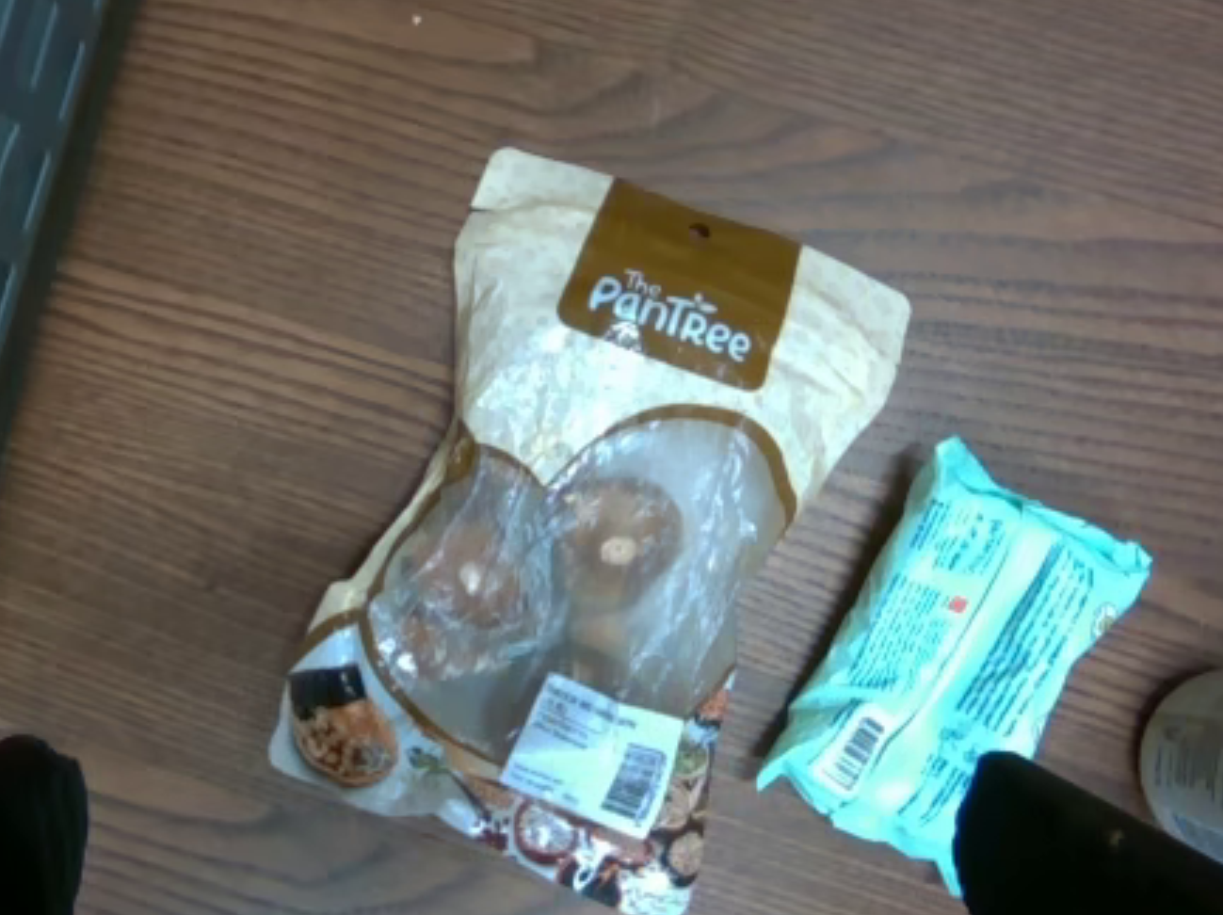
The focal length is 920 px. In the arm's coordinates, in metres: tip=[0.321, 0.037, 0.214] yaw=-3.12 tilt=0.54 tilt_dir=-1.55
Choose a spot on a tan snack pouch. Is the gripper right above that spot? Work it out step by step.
Tan snack pouch: at (504, 696)
Going straight down, the gripper lands at: (508, 628)
Error right in the picture: about -0.001 m
Error up in the picture: about -0.021 m
Picture right, in the arm's axes = (cos(yaw), sin(yaw)) = (cos(-3.12), sin(-3.12)) = (-1.000, -0.022)
Picture up, in the arm's axes = (-sin(yaw), cos(yaw)) = (0.022, -1.000)
Move = error right * picture right + error up * picture up = -0.001 * (-1.000, -0.022) + (-0.021) * (0.022, -1.000) = (0.001, 0.021) m
Target = tip + move = (0.321, 0.037) + (0.001, 0.021) = (0.322, 0.058) m
Distance to move = sqrt(0.001^2 + 0.021^2) = 0.021 m
Lined up (within 0.02 m)? 0.021 >= 0.02, so no
